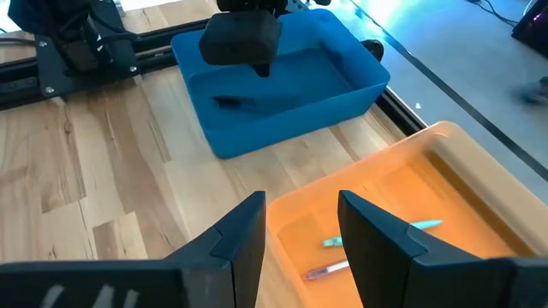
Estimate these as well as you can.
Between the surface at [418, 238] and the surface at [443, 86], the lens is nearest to the surface at [418, 238].
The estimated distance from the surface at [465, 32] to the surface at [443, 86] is seventy-eight centimetres.
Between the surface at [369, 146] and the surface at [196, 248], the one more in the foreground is the surface at [196, 248].
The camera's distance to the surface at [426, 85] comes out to one hundred eighty-two centimetres.
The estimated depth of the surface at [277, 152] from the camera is thirty-seven centimetres.
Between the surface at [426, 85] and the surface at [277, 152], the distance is one hundred eighty centimetres.
